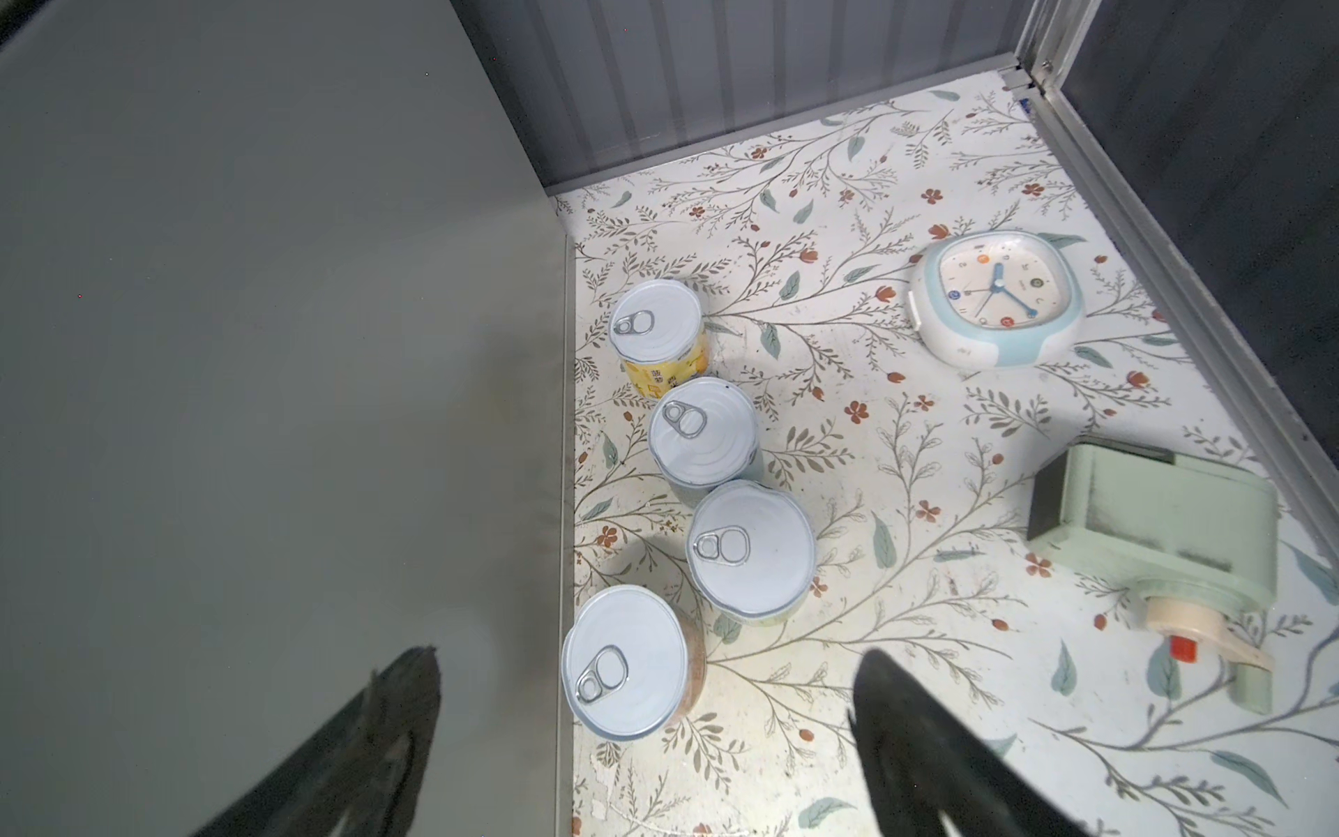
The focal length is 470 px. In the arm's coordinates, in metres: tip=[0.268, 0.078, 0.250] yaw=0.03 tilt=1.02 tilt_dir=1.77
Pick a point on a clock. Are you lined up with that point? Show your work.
Clock: pixel (996, 293)
Where the gripper would land, going straight down: (742, 691)
Gap right in the image ~ 0.208 m
Gap up in the image ~ 0.229 m
Image right, in the arm's axes = (cos(yaw), sin(yaw)) = (cos(0.03), sin(0.03)) = (1.000, 0.030)
Image up, in the arm's axes = (-sin(yaw), cos(yaw)) = (-0.030, 1.000)
Move = gap right * image right + gap up * image up = 0.208 * (1.000, 0.030) + 0.229 * (-0.030, 1.000) = (0.201, 0.235) m
Target = tip + move = (0.268, 0.078) + (0.201, 0.235) = (0.469, 0.313) m
Length of the move = sqrt(0.201**2 + 0.235**2) = 0.309 m
Lined up (within 0.02 m)? 0.309 >= 0.02, so no
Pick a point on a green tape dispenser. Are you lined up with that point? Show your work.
Green tape dispenser: pixel (1160, 522)
Where the gripper would land, going straight down: (742, 691)
Gap right in the image ~ 0.218 m
Gap up in the image ~ 0.066 m
Image right, in the arm's axes = (cos(yaw), sin(yaw)) = (cos(0.03), sin(0.03)) = (1.000, 0.030)
Image up, in the arm's axes = (-sin(yaw), cos(yaw)) = (-0.030, 1.000)
Move = gap right * image right + gap up * image up = 0.218 * (1.000, 0.030) + 0.066 * (-0.030, 1.000) = (0.216, 0.073) m
Target = tip + move = (0.268, 0.078) + (0.216, 0.073) = (0.484, 0.151) m
Length of the move = sqrt(0.216**2 + 0.073**2) = 0.228 m
Lined up (within 0.02 m)? 0.228 >= 0.02, so no
